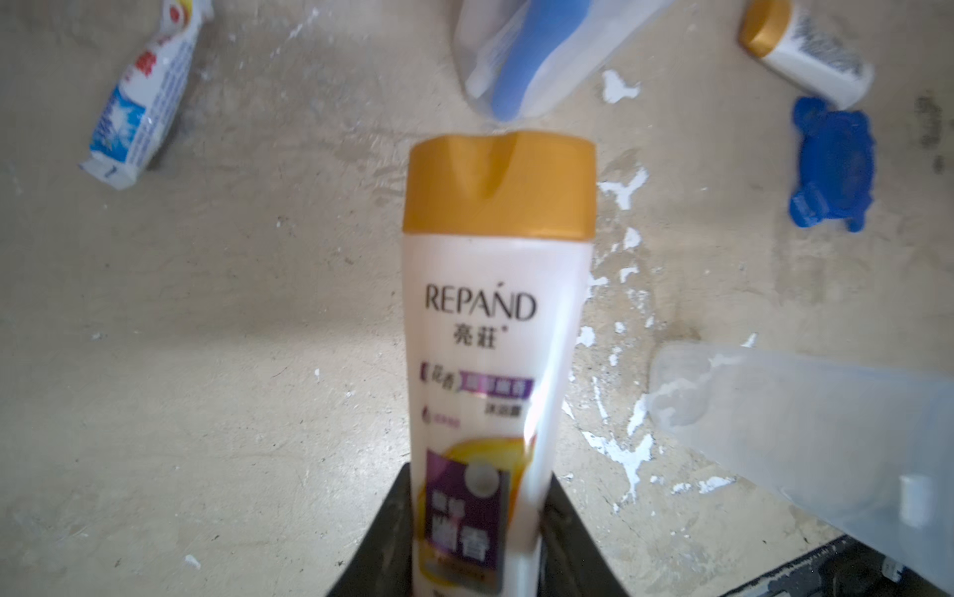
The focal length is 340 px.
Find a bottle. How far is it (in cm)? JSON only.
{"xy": [499, 289], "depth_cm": 6.0}
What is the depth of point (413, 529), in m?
0.072
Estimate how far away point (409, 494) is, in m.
0.075
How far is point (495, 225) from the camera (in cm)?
6.0
